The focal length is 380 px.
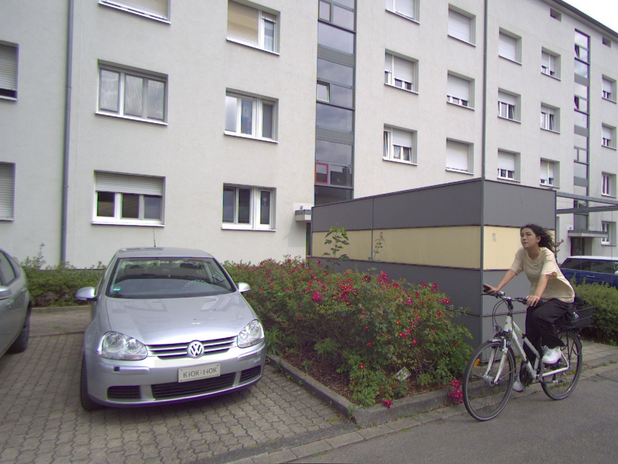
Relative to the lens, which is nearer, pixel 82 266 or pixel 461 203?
pixel 461 203

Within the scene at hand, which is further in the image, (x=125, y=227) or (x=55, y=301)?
(x=125, y=227)

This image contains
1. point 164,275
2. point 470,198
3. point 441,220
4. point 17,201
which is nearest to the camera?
point 470,198

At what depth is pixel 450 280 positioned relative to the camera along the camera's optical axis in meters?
5.08

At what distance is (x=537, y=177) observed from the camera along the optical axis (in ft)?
66.3

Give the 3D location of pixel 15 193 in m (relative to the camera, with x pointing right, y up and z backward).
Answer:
(-6.99, 0.88, -9.22)

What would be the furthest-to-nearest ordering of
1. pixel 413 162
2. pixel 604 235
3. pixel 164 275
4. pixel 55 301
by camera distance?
pixel 604 235
pixel 413 162
pixel 55 301
pixel 164 275

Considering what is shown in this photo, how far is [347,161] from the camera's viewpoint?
14127 millimetres

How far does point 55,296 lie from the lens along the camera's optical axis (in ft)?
27.2

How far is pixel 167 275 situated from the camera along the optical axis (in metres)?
6.34

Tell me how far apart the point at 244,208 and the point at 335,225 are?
5373 millimetres

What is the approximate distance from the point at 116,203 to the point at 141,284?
5970 mm

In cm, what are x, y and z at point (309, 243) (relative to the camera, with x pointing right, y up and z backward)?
(2, -24, -859)

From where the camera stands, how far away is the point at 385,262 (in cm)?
628

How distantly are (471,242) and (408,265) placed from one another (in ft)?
3.81

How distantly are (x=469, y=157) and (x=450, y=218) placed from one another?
528 inches

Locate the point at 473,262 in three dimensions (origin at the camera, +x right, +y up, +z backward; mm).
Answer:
(2083, -370, -4769)

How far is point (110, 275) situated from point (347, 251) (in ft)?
13.7

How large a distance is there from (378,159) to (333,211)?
7289 mm

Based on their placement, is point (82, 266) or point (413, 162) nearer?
point (82, 266)

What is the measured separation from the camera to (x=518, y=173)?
60.9ft

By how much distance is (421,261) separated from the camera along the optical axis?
5557 mm

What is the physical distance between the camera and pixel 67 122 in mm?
9773
